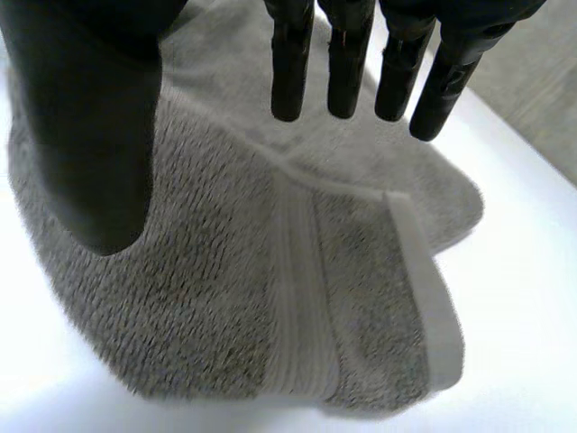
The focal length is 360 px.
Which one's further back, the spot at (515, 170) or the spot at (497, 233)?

Between the spot at (515, 170) and the spot at (497, 233), the object deeper in the scene is the spot at (515, 170).

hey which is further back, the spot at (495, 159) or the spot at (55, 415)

Comparing the spot at (495, 159) with the spot at (55, 415), the object at greater depth is the spot at (495, 159).

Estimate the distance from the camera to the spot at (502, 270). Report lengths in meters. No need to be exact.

The spot at (502, 270) sits 0.36 meters from the camera.

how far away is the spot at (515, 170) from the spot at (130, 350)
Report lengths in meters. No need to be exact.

The actual distance between the spot at (130, 350) and the spot at (515, 170) is close to 0.56 meters.

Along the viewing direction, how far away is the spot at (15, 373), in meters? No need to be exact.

Measured from the camera, the spot at (15, 373) is 0.15 meters away.

